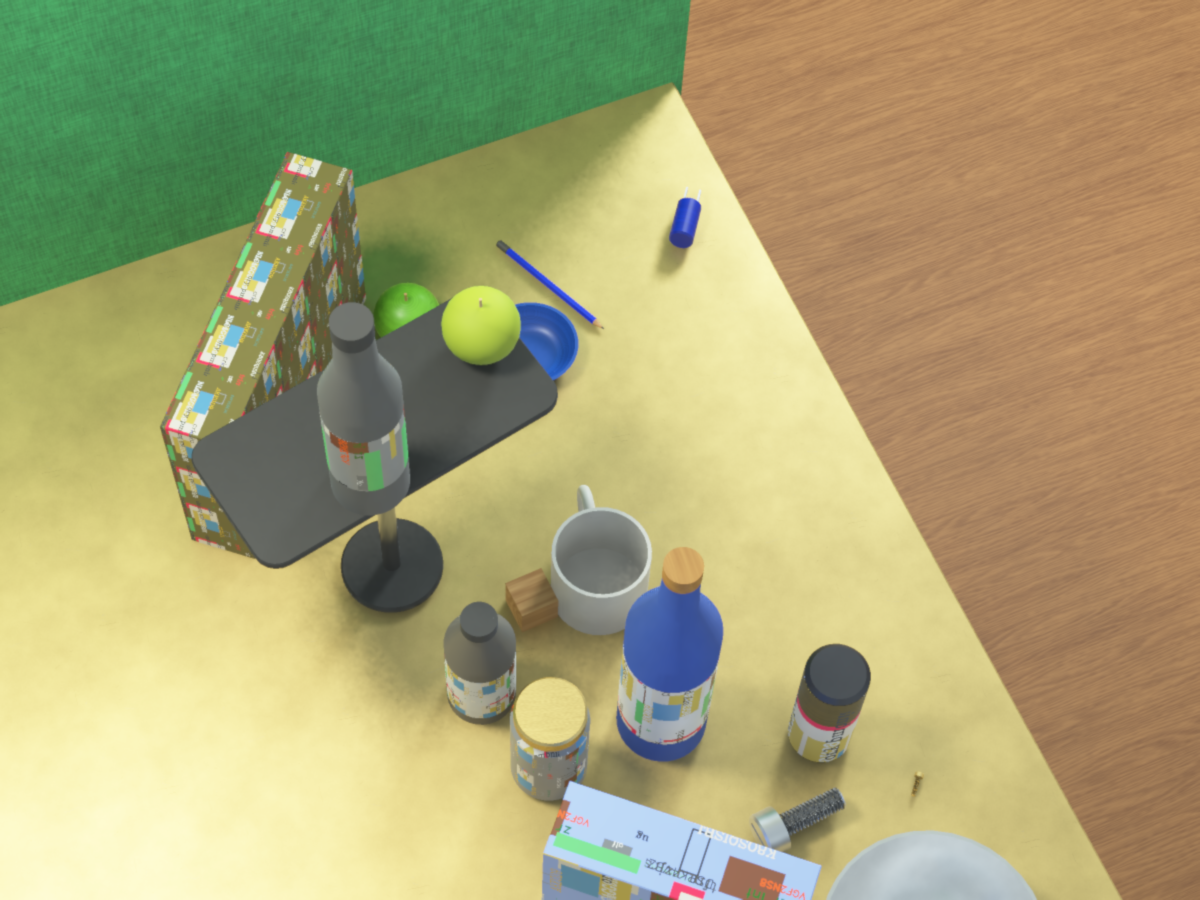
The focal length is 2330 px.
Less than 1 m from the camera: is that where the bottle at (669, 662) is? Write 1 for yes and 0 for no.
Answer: 0
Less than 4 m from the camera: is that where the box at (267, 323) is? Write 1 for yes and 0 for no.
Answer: 1
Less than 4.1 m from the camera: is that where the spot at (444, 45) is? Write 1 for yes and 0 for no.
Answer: 1
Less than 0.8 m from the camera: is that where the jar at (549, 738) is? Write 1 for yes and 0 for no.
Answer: 0
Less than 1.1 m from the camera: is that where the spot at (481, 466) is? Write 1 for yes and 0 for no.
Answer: 0
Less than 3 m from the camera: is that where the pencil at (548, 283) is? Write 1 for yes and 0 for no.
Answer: 1
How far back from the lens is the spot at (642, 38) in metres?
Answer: It's roughly 2.19 m from the lens.
